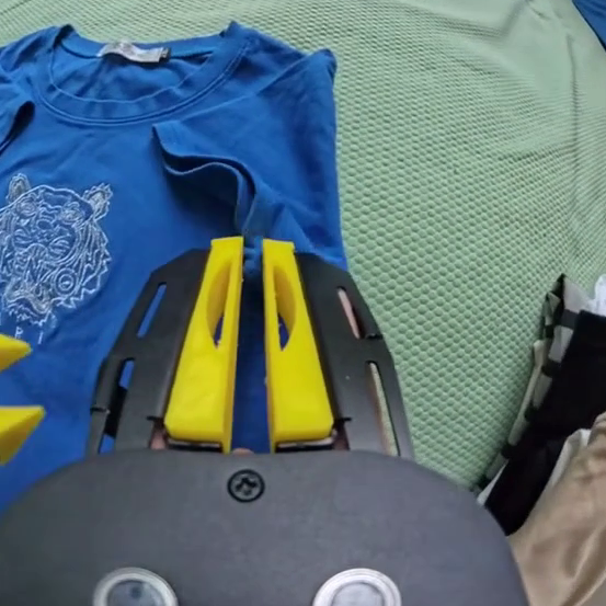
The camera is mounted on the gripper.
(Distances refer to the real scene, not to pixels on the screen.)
Judging from the image, how far is the point at <312, 419> from the point at <387, 377>? Reply in plain English.
=> 2cm or so.
Give me the depth of the point at <312, 419>. Reply in plain English.
=> Roughly 7cm from the viewpoint.
How far back from the lens is the point at <525, 202>? Reply in plain English.
=> Depth: 24cm.
Is the point at <387, 377> nearer to the camera than the point at <52, 444>, or the other way round? Reply in plain English.
=> The point at <387, 377>.
